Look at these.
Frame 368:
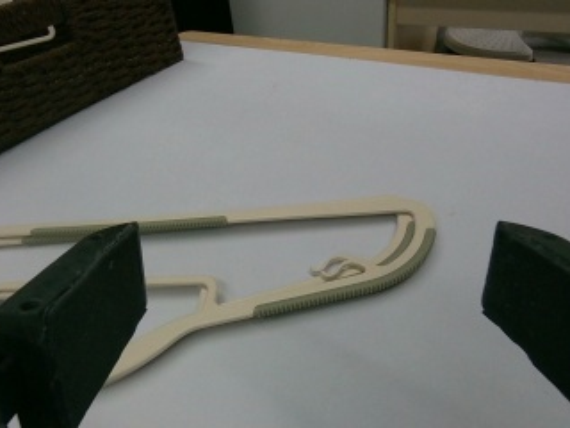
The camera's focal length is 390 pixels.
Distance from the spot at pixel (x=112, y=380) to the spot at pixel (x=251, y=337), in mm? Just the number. 72
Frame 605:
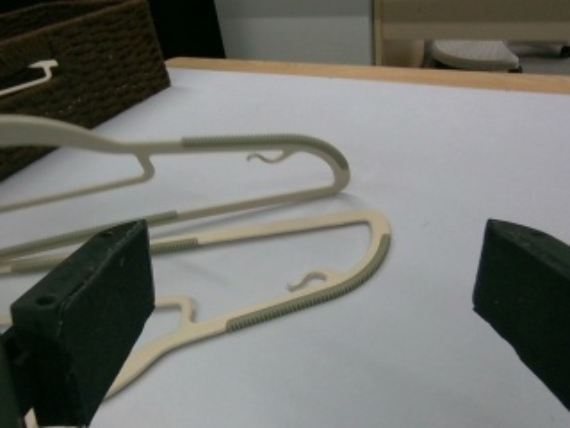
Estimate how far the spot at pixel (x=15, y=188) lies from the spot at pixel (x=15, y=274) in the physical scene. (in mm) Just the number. 149
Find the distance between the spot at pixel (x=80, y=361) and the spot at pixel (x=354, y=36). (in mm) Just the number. 1602
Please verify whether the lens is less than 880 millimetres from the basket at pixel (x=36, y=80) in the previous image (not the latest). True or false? true
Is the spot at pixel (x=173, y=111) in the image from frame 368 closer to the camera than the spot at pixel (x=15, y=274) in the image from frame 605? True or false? false
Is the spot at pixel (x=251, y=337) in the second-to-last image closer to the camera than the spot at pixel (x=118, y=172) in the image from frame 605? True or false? true
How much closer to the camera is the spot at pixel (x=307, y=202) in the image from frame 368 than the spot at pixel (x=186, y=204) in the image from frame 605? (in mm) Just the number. 44
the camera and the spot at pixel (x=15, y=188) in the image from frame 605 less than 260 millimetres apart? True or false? false
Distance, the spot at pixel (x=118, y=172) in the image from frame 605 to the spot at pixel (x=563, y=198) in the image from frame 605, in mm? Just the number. 379
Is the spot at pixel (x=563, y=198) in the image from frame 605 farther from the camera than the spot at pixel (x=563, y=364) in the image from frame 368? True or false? true
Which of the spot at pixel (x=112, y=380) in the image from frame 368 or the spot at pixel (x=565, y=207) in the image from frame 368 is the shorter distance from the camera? spot at pixel (x=112, y=380) in the image from frame 368
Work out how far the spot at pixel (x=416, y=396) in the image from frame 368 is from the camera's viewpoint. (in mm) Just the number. 173
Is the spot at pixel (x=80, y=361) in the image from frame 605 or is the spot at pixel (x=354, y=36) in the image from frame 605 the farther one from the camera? spot at pixel (x=354, y=36) in the image from frame 605
